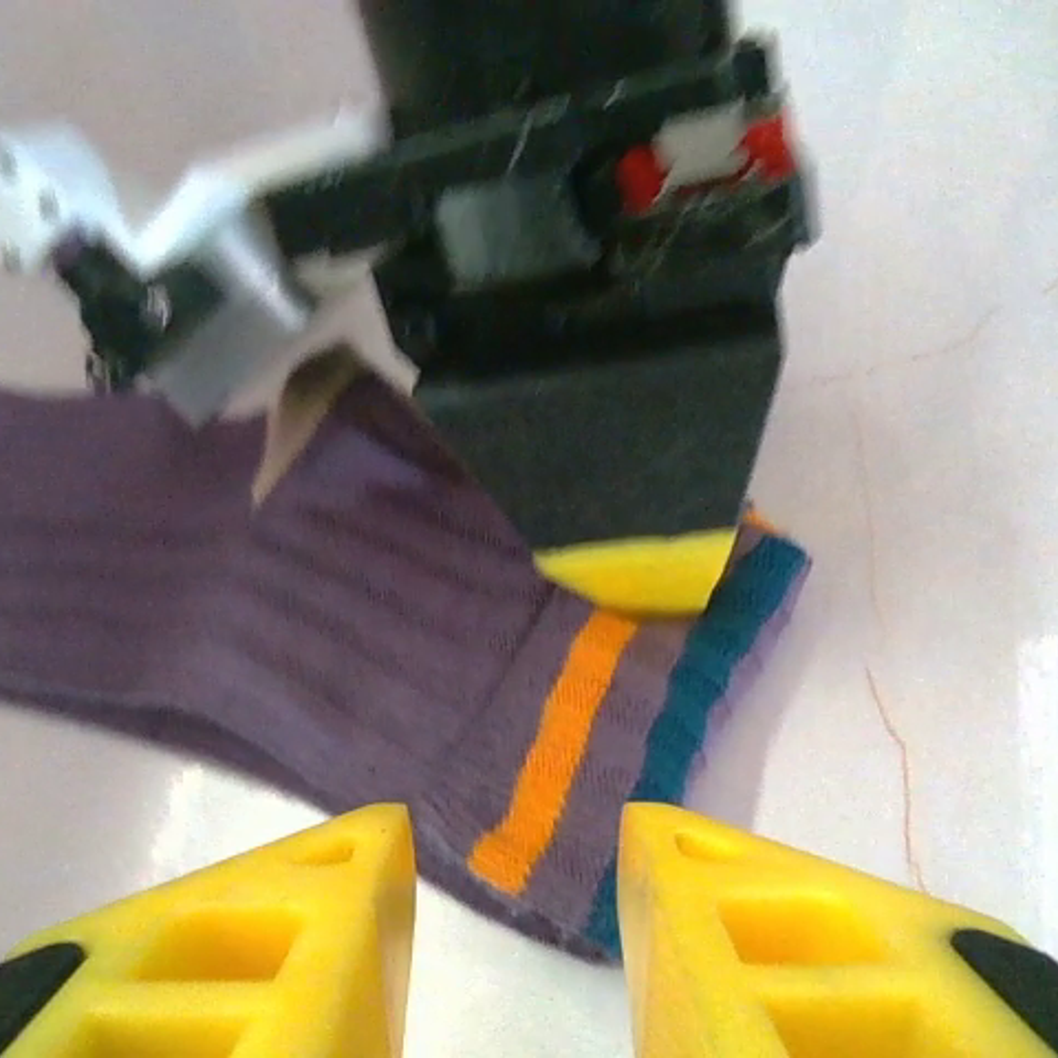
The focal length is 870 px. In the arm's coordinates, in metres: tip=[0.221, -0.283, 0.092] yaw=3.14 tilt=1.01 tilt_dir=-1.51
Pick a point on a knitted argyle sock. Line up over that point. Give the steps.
Knitted argyle sock: pixel (355, 638)
Spot straight below the gripper: (549, 916)
Gap right in the image ≈ -0.039 m
Gap up in the image ≈ 0.057 m
Image right, in the arm's axes = (cos(yaw), sin(yaw)) = (cos(3.14), sin(3.14)) = (-1.000, 0.002)
Image up, in the arm's axes = (-sin(yaw), cos(yaw)) = (-0.002, -1.000)
Move = gap right * image right + gap up * image up = -0.039 * (-1.000, 0.002) + 0.057 * (-0.002, -1.000) = (0.039, -0.057) m
Target = tip + move = (0.221, -0.283) + (0.039, -0.057) = (0.260, -0.340) m
Distance to move = sqrt(0.039^2 + (-0.057)^2) = 0.069 m
Lined up before the move (within 0.02 m)? 0.069 >= 0.02, so no
